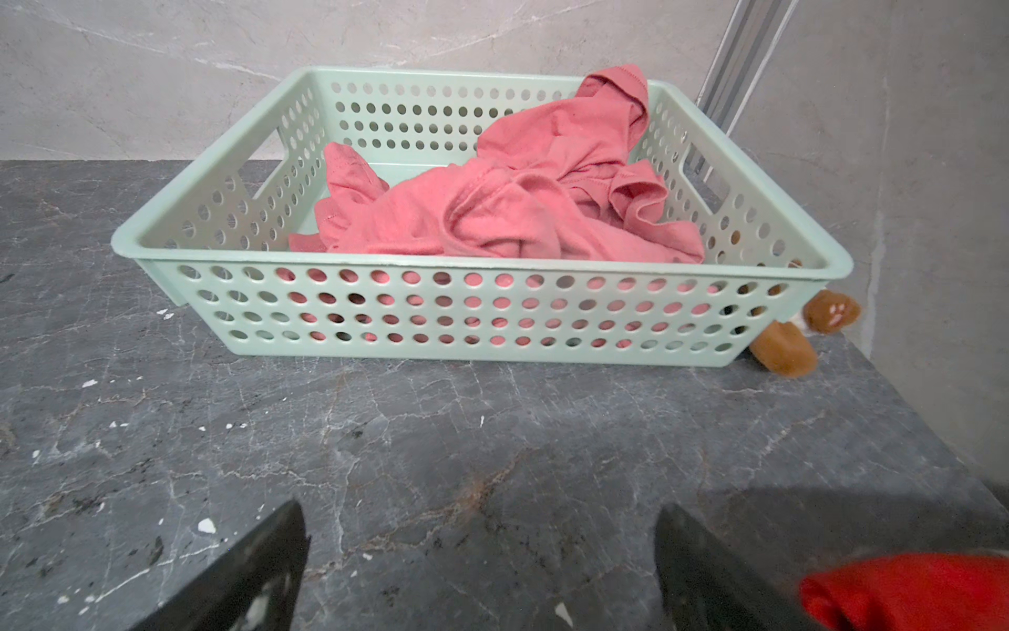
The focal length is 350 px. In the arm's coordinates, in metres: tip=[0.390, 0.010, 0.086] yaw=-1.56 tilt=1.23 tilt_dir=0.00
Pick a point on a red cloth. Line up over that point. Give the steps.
Red cloth: pixel (898, 601)
Going straight down, the gripper lands at: (475, 576)
Offset right in the picture ~ 0.123 m
Offset up in the picture ~ -0.014 m
Picture right, in the arm's axes = (cos(yaw), sin(yaw)) = (cos(-1.56), sin(-1.56)) = (0.011, -1.000)
Picture up, in the arm's axes = (-sin(yaw), cos(yaw)) = (1.000, 0.011)
Move = offset right * picture right + offset up * picture up = 0.123 * (0.011, -1.000) + (-0.014) * (1.000, 0.011) = (-0.013, -0.123) m
Goal = tip + move = (0.390, 0.010) + (-0.013, -0.123) = (0.377, -0.113) m
Distance to move = sqrt((-0.013)**2 + (-0.123)**2) = 0.124 m
Lined up already (within 0.02 m)? 0.124 >= 0.02, so no
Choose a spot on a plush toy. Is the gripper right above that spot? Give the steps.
Plush toy: pixel (783, 349)
Going straight down, the gripper lands at: (475, 576)
Offset right in the picture ~ 0.176 m
Offset up in the picture ~ 0.097 m
Picture right, in the arm's axes = (cos(yaw), sin(yaw)) = (cos(-1.56), sin(-1.56)) = (0.011, -1.000)
Picture up, in the arm's axes = (-sin(yaw), cos(yaw)) = (1.000, 0.011)
Move = offset right * picture right + offset up * picture up = 0.176 * (0.011, -1.000) + 0.097 * (1.000, 0.011) = (0.099, -0.175) m
Goal = tip + move = (0.390, 0.010) + (0.099, -0.175) = (0.489, -0.165) m
Distance to move = sqrt(0.099**2 + (-0.175)**2) = 0.201 m
Lined up (within 0.02 m)? 0.201 >= 0.02, so no
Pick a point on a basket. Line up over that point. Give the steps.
Basket: pixel (278, 301)
Going straight down, the gripper lands at: (475, 576)
Offset right in the picture ~ -0.101 m
Offset up in the picture ~ 0.100 m
Picture right, in the arm's axes = (cos(yaw), sin(yaw)) = (cos(-1.56), sin(-1.56)) = (0.011, -1.000)
Picture up, in the arm's axes = (-sin(yaw), cos(yaw)) = (1.000, 0.011)
Move = offset right * picture right + offset up * picture up = -0.101 * (0.011, -1.000) + 0.100 * (1.000, 0.011) = (0.099, 0.102) m
Goal = tip + move = (0.390, 0.010) + (0.099, 0.102) = (0.489, 0.112) m
Distance to move = sqrt(0.099**2 + 0.102**2) = 0.142 m
Lined up already (within 0.02 m)? 0.142 >= 0.02, so no
